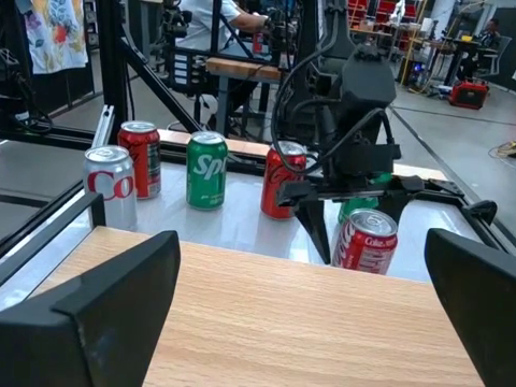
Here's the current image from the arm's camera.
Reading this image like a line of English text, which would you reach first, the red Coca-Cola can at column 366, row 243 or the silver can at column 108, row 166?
the silver can
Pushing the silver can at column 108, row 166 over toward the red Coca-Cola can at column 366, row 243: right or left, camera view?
right
